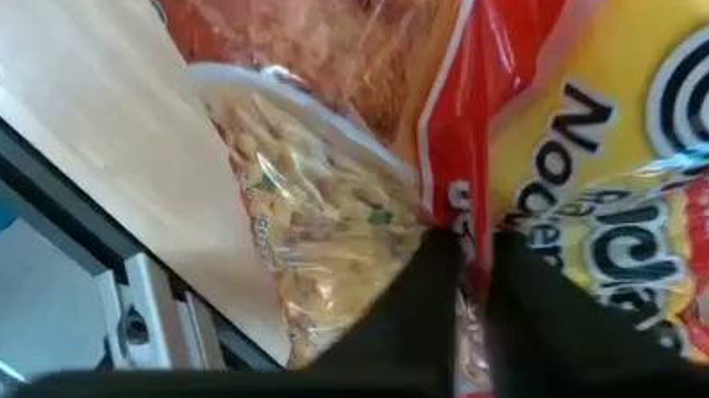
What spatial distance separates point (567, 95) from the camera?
0.077m

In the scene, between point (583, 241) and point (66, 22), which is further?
point (66, 22)

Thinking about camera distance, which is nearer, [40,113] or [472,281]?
[472,281]

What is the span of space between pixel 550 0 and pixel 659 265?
62 mm

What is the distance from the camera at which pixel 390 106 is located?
3.59 inches

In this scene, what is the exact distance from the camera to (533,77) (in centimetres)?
7.7

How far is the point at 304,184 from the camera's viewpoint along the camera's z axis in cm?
11.0

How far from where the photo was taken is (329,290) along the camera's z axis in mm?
123

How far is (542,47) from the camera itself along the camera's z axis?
74 mm

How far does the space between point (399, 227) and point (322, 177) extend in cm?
1.7

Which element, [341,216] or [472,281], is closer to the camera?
[472,281]

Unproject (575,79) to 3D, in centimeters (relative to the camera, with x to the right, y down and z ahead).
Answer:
(3.0, -1.6, 7.5)

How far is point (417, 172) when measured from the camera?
9.6 cm

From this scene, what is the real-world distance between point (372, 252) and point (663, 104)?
0.060 meters

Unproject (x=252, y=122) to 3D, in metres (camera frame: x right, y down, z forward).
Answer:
(-0.018, -0.014, 0.104)

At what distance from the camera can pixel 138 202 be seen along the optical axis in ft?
0.569

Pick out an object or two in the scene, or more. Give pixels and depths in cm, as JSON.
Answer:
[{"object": "red strip", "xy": [461, 195], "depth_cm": 9.4}]

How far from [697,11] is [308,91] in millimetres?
58
